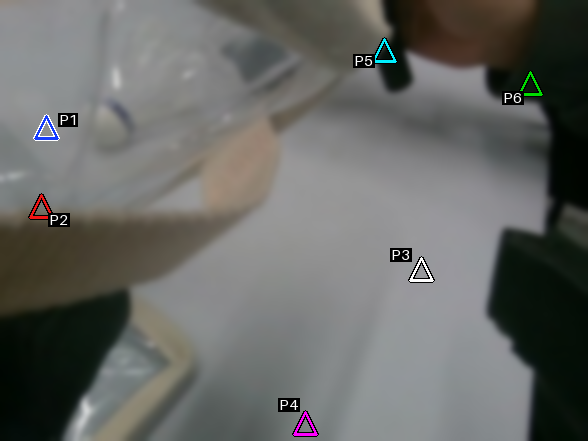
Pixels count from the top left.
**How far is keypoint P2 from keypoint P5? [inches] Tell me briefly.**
Around 10.5 in, point to point.

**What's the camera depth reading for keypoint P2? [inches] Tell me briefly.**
Depth: 7.8 in.

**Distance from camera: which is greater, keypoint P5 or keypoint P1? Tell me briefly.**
keypoint P5

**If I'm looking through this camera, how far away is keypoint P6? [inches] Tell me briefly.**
Around 11.5 in.

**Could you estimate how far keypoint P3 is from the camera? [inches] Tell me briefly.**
Close to 8.9 in.

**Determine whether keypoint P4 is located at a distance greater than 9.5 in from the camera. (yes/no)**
no

